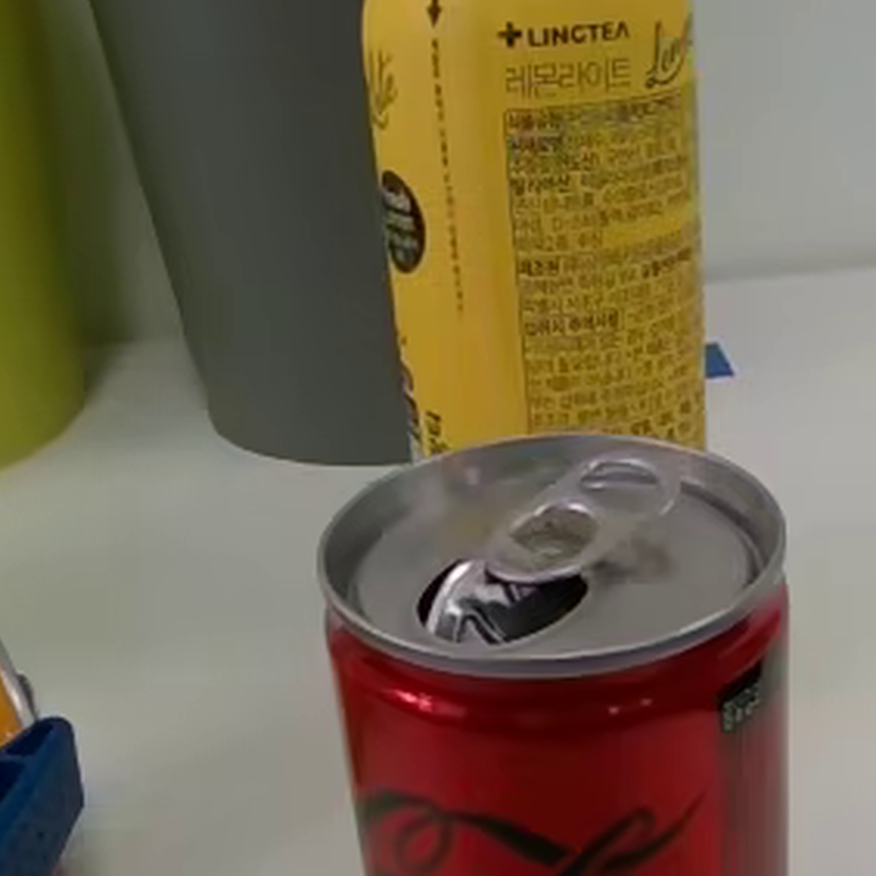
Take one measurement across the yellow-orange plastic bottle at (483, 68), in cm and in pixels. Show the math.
Physical size ≈ 5.8 cm
Opposite edges: (369, 74), (691, 59)
Size in the image = sqrt((691 - 369)^2 + (74 - 59)^2) = 322 px
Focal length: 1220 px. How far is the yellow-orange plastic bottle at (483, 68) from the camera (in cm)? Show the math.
Distance from the camera = focal length * physical size / size in the image = 1220 * 5.8 / 322 = 22.0 cm
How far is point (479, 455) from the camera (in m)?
0.156
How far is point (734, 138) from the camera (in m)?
0.554
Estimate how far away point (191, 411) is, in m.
0.471
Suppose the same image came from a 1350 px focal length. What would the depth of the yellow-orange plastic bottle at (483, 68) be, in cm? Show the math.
Distance from the camera = focal length * physical size / size in the image = 1350 * 5.8 / 322 = 24.3 cm
